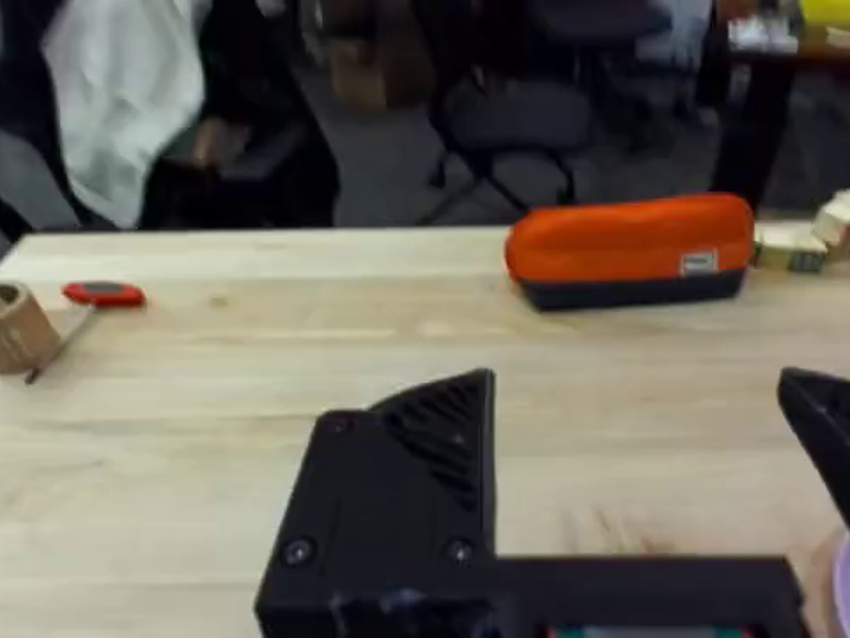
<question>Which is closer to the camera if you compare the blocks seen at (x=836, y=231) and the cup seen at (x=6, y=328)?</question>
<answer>cup</answer>
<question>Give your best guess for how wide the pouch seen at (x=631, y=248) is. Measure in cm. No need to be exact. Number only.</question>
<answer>9</answer>
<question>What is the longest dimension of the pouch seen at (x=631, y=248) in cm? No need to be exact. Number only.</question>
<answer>23</answer>
